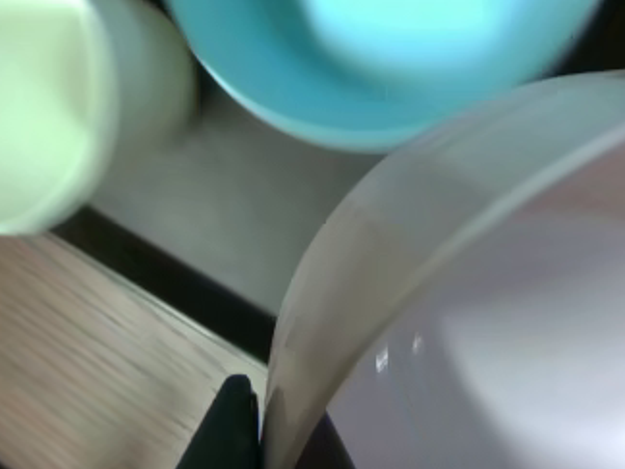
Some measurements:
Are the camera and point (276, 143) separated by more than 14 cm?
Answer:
Yes
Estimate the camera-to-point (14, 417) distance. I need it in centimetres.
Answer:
~27.0 cm
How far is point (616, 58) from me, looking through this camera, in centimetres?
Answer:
~19.5 cm
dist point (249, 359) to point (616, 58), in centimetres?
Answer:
~16.1 cm
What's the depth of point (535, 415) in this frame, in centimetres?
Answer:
~13.9 cm
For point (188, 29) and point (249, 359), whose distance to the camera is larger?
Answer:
Point (249, 359)
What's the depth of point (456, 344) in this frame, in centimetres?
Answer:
~13.5 cm
